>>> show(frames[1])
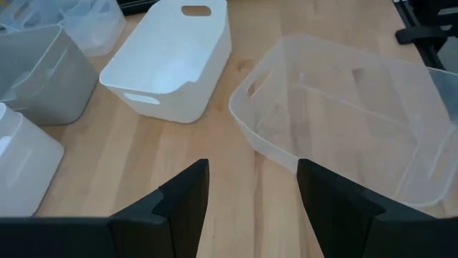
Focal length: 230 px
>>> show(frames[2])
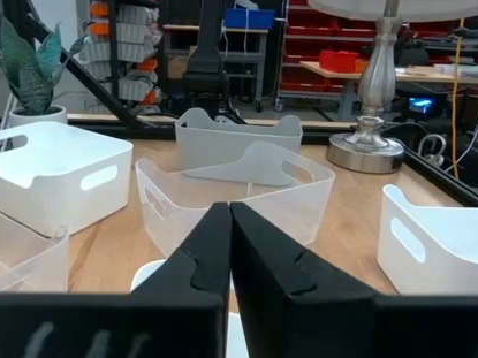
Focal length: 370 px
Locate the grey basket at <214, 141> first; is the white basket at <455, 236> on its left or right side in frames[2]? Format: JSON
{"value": "right"}
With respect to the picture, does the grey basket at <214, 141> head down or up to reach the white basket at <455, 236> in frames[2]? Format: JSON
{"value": "down"}
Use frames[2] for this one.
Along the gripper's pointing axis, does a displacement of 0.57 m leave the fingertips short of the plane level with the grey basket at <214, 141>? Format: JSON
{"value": false}
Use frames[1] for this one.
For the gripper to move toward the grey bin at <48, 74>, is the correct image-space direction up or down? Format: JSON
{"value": "up"}
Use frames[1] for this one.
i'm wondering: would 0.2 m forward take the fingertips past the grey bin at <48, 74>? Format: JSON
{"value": false}
